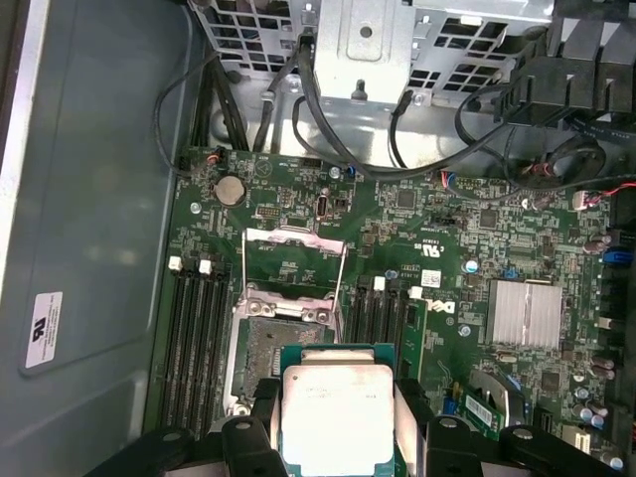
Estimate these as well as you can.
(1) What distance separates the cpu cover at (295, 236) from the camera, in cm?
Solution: approx. 27.4 cm
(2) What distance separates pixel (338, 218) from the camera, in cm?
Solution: approx. 27.6 cm
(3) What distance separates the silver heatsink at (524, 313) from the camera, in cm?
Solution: approx. 25.8 cm
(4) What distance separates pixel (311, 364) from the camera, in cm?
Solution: approx. 15.4 cm
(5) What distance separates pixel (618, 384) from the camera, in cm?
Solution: approx. 25.5 cm
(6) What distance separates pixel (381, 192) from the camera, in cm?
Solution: approx. 27.7 cm
